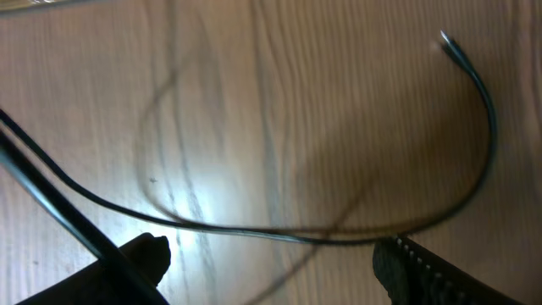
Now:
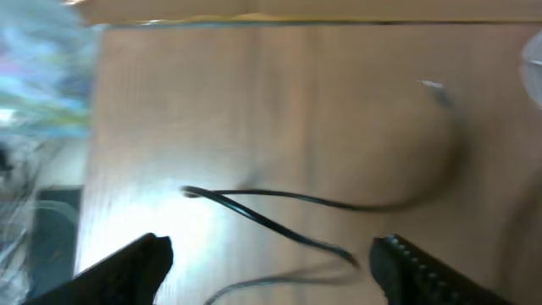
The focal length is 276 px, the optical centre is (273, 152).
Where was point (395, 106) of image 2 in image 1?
[392, 82]
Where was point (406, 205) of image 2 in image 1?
[419, 228]
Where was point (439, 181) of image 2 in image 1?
[467, 188]
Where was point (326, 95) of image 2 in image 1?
[287, 79]
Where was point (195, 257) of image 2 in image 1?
out of view
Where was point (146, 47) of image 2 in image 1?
[22, 42]
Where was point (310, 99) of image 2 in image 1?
[264, 88]
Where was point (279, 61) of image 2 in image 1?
[213, 37]
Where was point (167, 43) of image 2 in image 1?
[51, 32]
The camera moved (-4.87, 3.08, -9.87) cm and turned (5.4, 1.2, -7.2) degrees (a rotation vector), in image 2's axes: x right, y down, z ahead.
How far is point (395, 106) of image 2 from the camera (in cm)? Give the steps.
In image 1: (392, 82)
Lens distortion: small
Corrected for the turn = (392, 82) rotated by (-5.4, -1.2, 7.2) degrees = (389, 124)
Disparity in y = 124 - 106 = 18 px
Pixels from centre = 124 - 152 = -28 px
Depth = (focal length * move down - pixels from centre * move ahead) / disparity = (276 * 3.08 - (-28) * (-9.87)) / 18 = (850.08 - 276.36) / 18 = 573.72 / 18 = 31.9 cm
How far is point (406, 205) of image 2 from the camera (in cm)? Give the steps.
In image 1: (419, 228)
Lens distortion: small
Corrected for the turn = (419, 228) rotated by (-5.4, -1.2, 7.2) degrees = (404, 274)
Disparity in y = 274 - 205 = 69 px
Pixels from centre = 274 - 152 = 122 px
Depth = (focal length * move down - pixels from centre * move ahead) / disparity = (276 * 3.08 - 122 * (-9.87)) / 69 = (850.08 - (-1204.14)) / 69 = 2054.22 / 69 = 29.8 cm
